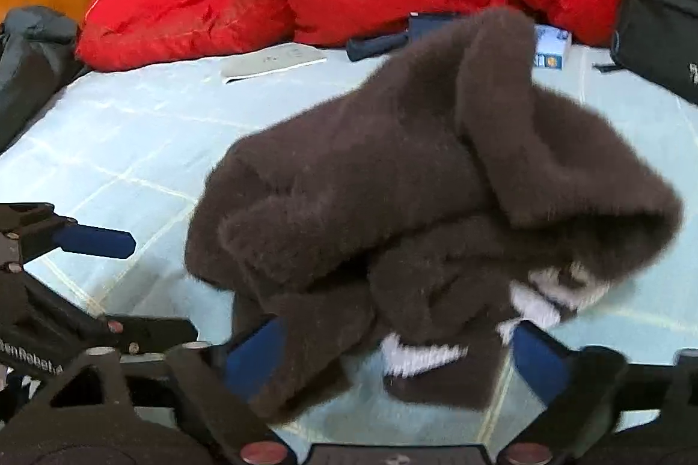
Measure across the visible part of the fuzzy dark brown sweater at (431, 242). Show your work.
Real size ~ 18.1 cm
Endpoints: (349, 93), (499, 363)
Apparent size = sqrt((499 - 349)**2 + (363 - 93)**2) = 309 px
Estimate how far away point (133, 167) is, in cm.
47.0
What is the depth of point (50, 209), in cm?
22.0
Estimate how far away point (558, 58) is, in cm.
61.1
